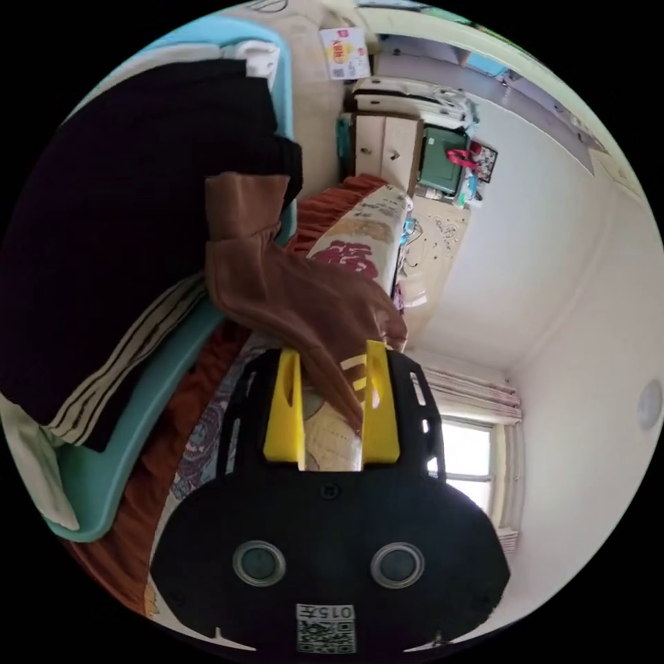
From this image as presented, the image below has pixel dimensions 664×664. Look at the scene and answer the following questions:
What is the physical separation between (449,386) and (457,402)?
0.826 feet

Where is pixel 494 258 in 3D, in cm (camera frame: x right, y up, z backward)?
(172.0, 84.5, -155.0)

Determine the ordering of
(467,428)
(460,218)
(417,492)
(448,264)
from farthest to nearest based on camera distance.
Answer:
(467,428) > (448,264) > (460,218) > (417,492)

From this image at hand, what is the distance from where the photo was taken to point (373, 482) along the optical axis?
0.05m

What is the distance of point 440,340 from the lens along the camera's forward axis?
8.724 feet

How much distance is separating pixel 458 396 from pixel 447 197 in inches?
93.21

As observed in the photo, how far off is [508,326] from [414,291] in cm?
144.3

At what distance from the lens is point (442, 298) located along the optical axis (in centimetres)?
218.8

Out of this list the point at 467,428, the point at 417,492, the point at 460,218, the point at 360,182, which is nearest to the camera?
the point at 417,492

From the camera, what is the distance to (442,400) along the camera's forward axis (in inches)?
88.60

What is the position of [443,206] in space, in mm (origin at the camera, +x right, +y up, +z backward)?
(998, 1194, -1366)

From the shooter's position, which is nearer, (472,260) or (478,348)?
(472,260)

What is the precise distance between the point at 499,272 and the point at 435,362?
1.54 meters

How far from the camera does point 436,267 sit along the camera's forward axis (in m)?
1.88

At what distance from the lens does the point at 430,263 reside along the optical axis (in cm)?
186.2

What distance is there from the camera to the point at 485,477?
1.74m

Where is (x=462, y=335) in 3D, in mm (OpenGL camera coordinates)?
(1821, 29, -2417)

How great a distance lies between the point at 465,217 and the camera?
1369 millimetres

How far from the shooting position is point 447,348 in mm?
2679

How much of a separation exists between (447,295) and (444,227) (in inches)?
35.07

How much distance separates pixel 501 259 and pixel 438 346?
156.6 cm

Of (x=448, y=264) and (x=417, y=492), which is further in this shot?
(x=448, y=264)
